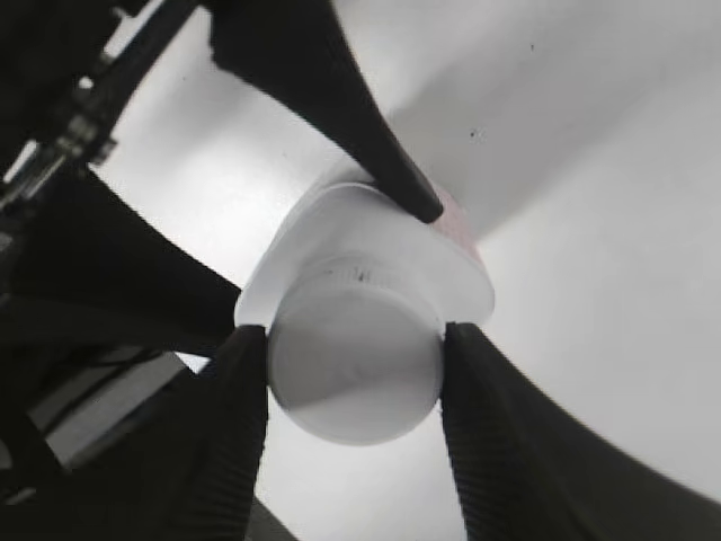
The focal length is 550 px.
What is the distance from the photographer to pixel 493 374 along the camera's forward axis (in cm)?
9.4

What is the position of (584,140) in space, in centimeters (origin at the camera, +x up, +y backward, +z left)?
(4.2, -21.0, -8.3)

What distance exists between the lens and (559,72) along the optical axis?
0.204 meters

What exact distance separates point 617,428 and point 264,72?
227mm

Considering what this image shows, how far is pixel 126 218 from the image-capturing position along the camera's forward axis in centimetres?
14.9

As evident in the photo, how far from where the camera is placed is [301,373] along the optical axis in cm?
11.9

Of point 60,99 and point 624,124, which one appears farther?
point 624,124

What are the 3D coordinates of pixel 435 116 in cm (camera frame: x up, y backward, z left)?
(5.2, -21.5, -2.8)

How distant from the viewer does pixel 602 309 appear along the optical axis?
0.231 meters

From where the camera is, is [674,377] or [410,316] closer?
[410,316]

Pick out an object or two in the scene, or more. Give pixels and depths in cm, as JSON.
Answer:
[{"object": "cap", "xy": [355, 378], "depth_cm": 11.8}]

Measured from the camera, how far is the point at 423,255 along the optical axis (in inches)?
5.34

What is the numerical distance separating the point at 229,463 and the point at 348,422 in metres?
0.038

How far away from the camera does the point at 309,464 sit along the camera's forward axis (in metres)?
0.278

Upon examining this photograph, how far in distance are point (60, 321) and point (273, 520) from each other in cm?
21.4

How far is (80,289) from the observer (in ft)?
0.404

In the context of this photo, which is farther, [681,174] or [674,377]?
[674,377]
